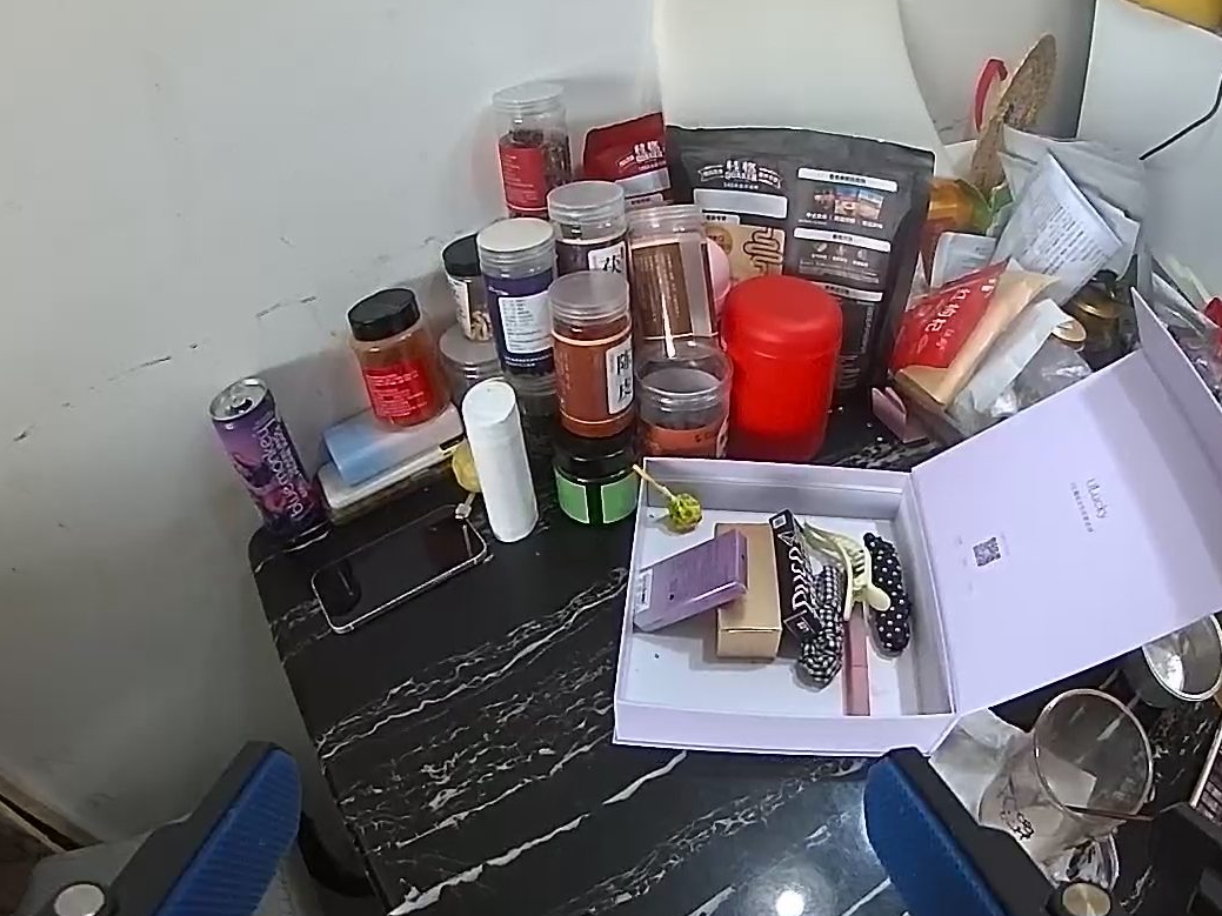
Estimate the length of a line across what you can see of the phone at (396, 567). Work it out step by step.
Actual size: about 14.6 cm
Opposite edges: (321, 606), (474, 527)
Apparent size = sqrt((474 - 321)^2 + (606 - 527)^2) = 172 px
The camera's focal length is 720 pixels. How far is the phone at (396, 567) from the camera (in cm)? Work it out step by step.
Depth = focal length * actual size / apparent size = 720 * 14.6 / 172 = 61.1 cm
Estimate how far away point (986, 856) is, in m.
0.080
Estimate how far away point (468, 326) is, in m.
0.606
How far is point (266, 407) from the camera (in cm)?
54.6
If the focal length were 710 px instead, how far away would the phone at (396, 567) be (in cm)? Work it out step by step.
Depth = focal length * actual size / apparent size = 710 * 14.6 / 172 = 60.3 cm
